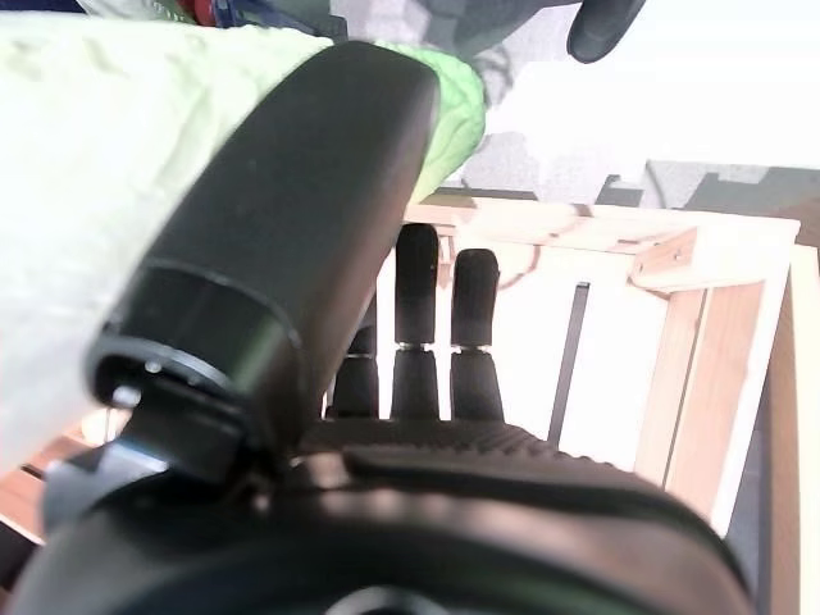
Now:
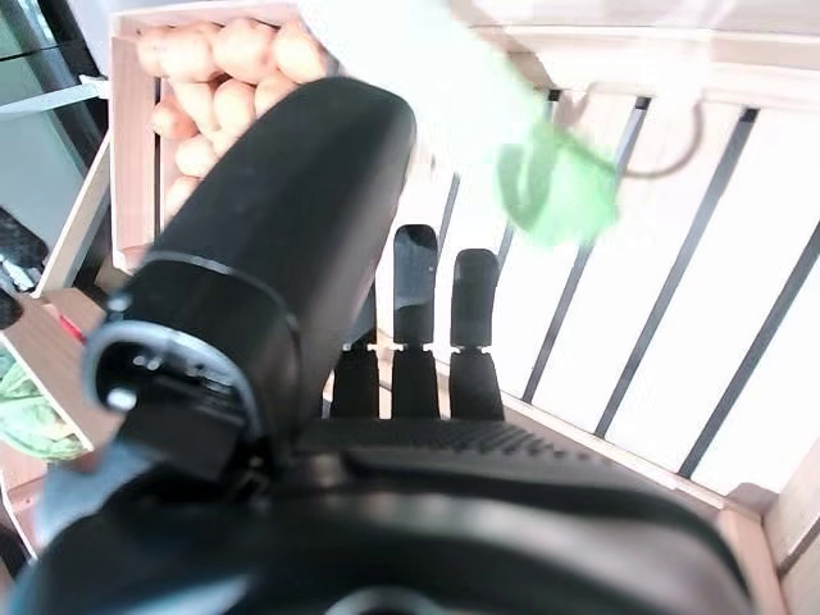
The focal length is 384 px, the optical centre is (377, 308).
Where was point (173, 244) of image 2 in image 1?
on the gripper
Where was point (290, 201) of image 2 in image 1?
on the gripper
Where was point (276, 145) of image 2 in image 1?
on the gripper
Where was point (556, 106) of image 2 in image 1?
hidden
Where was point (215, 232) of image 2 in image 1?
on the gripper
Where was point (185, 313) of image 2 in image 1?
on the gripper
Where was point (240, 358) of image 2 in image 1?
on the gripper
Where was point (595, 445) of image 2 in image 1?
hidden
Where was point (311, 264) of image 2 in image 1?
on the gripper
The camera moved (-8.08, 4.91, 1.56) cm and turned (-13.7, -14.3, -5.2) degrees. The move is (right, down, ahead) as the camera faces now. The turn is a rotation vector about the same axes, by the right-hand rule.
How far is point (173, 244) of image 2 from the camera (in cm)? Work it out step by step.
Match in image 1: it moves with the camera, so can't triangulate
Estimated depth ≈ 5.6 cm
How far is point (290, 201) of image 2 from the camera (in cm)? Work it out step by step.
Match in image 1: it moves with the camera, so can't triangulate
Estimated depth ≈ 6.0 cm
